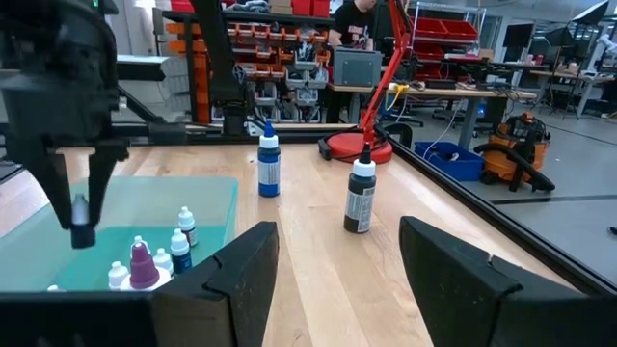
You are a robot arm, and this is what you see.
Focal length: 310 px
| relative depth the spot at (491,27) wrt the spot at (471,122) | 1.49 metres. |
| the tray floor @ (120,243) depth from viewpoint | 0.36 metres. |
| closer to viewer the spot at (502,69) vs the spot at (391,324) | The spot at (391,324). |
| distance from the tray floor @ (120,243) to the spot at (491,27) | 5.18 metres. |
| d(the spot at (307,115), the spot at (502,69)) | 2.24 metres. |
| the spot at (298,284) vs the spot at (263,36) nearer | The spot at (298,284). |
